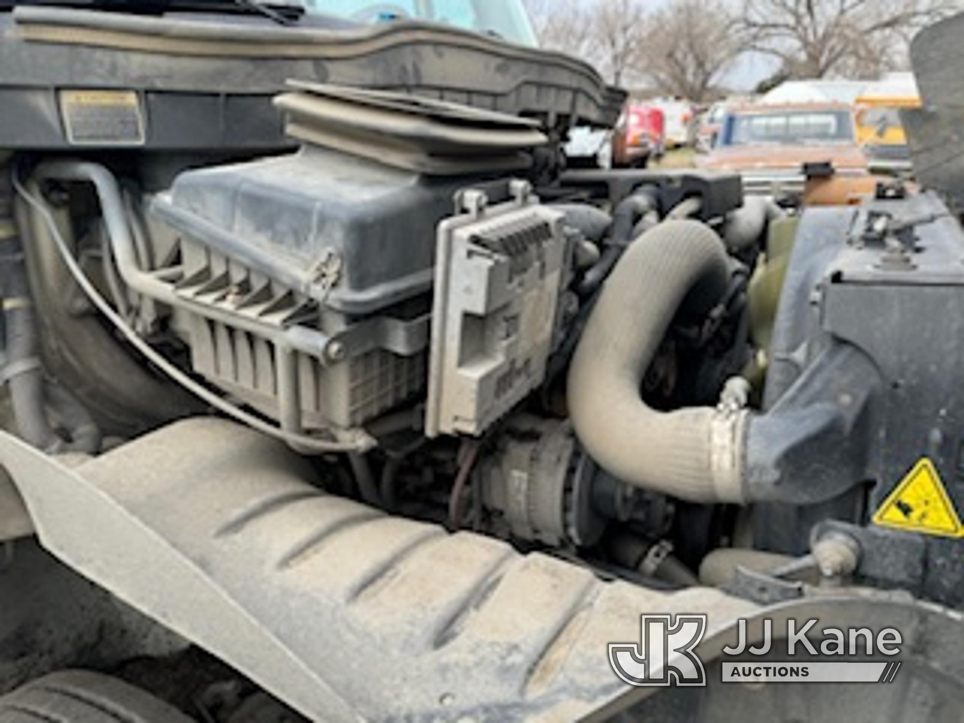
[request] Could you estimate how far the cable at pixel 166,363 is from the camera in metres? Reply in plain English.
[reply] 2.66 meters.
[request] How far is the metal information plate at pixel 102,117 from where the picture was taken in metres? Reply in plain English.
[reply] The metal information plate at pixel 102,117 sits about 2.62 meters away.
